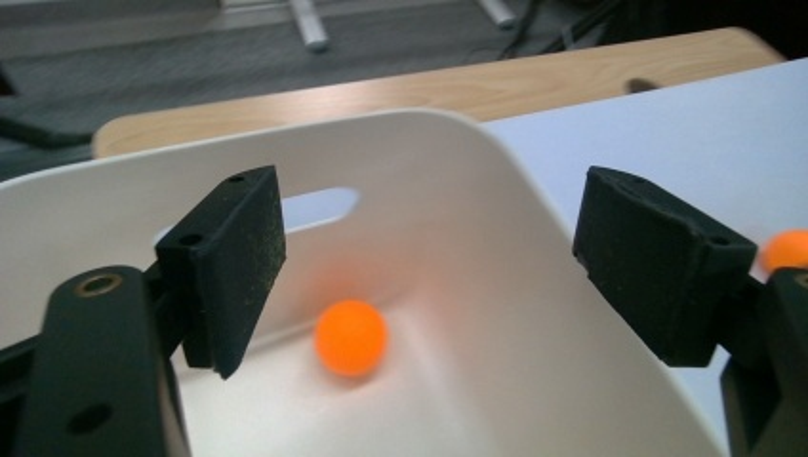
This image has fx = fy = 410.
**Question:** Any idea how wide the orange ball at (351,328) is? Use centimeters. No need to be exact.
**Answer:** about 4 centimetres

